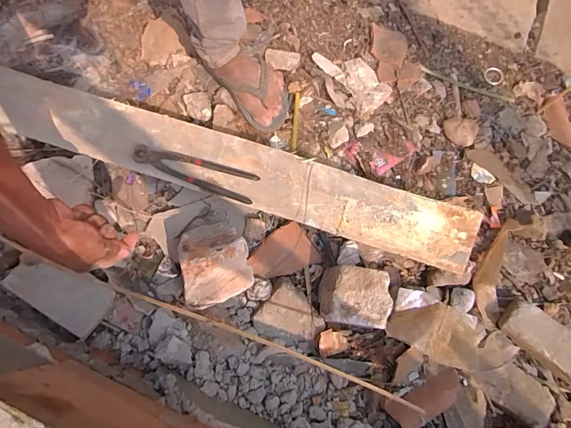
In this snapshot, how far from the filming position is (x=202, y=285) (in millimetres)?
585

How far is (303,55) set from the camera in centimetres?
87.2

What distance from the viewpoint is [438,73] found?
91.3cm

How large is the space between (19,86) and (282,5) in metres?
0.600

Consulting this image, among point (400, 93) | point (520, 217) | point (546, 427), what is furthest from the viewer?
point (400, 93)

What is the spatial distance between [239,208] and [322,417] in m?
0.402

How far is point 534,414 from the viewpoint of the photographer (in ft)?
2.102

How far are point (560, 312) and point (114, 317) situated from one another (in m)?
0.832

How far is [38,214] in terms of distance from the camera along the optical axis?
39.4cm

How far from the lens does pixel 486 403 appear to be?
2.164ft

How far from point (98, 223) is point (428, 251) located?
1.736ft

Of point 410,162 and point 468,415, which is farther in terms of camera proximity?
point 410,162

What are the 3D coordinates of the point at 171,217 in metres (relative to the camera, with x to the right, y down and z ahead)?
(-0.221, 0.007, 0.731)

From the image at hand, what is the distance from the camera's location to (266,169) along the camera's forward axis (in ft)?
2.238

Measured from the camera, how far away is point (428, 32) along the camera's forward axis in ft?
3.143

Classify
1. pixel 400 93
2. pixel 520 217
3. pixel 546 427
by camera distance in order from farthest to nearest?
pixel 400 93
pixel 520 217
pixel 546 427

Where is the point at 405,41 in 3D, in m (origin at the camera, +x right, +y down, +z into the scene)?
(0.298, -0.430, 0.926)

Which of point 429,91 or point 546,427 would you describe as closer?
point 546,427

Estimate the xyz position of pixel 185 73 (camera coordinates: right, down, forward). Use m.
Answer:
(-0.214, -0.302, 0.806)

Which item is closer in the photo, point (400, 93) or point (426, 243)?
point (426, 243)

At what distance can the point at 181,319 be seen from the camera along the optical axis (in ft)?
2.136

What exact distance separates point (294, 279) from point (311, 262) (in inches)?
1.85

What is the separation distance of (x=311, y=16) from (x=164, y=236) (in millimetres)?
643
